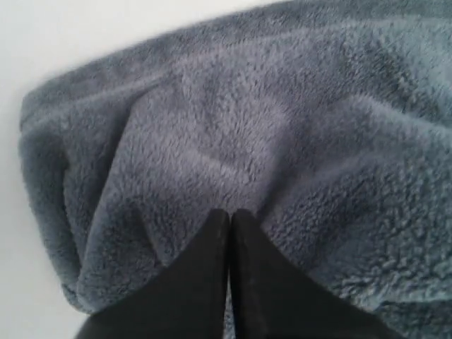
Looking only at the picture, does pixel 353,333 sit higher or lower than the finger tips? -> lower
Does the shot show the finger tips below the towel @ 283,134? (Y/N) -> Y
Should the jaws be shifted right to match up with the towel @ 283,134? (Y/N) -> Y
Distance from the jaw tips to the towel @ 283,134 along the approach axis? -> ~0.076 m
